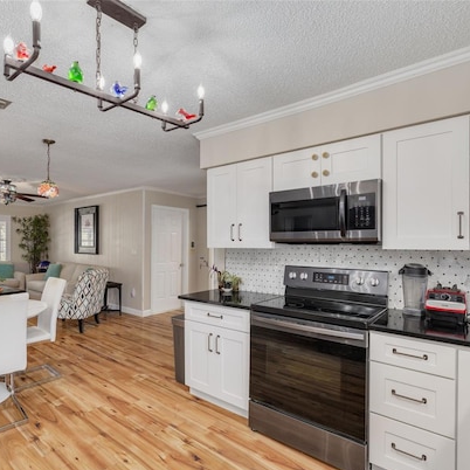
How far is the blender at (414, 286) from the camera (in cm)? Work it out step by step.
Opposite edges: (418, 263), (407, 314)
Actual size ≈ 34.5 cm
Size in pixels = √((418 − 407)² + (314 − 263)²) = 52 px
Focal length ≈ 330 px
Distance from the camera = focal length × actual size / size in pixels = 330 × 34.5 / 52 = 218.9 cm
